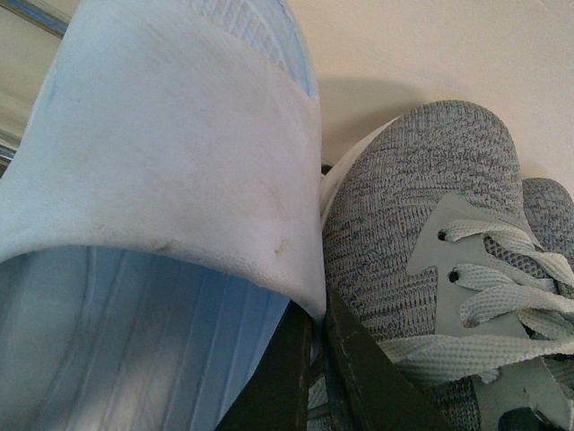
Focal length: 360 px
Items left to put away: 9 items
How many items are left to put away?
9 items
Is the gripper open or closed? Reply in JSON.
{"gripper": "closed"}
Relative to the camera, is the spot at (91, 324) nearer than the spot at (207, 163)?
no
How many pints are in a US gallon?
8 pints
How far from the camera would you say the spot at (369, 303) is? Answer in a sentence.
I'd say 10.2 cm.
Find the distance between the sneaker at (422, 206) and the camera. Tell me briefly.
Approximately 11.9 cm.
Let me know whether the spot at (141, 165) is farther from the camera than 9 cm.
no
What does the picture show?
Dark gripper fingers are next to a pale blue-white curved object, with grey laced sneakers on the right.
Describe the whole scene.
A close-up view shows a large, smooth, pale blue-white curved object on the left, with dark gripper fingers at the bottom centre. On the right are grey knit sneakers with white laces. The background is a plain, light surface.
